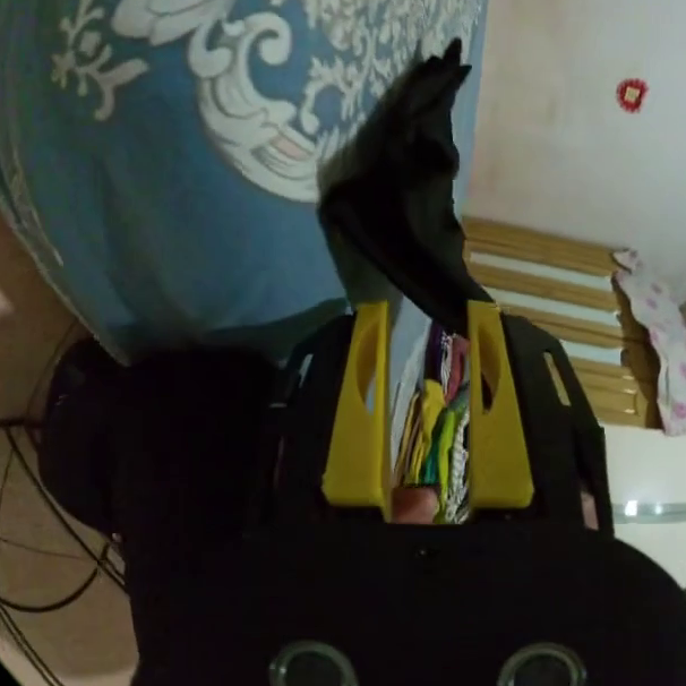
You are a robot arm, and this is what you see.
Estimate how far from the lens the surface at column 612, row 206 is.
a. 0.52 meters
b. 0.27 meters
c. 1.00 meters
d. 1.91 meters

d. 1.91 meters

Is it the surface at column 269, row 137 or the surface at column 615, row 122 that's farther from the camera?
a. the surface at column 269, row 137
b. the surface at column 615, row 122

b. the surface at column 615, row 122

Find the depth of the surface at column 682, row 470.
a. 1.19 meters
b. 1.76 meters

a. 1.19 meters

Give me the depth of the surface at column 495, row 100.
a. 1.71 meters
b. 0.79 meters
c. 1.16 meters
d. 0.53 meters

a. 1.71 meters

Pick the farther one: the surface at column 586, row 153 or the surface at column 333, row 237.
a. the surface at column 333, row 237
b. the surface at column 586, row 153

b. the surface at column 586, row 153

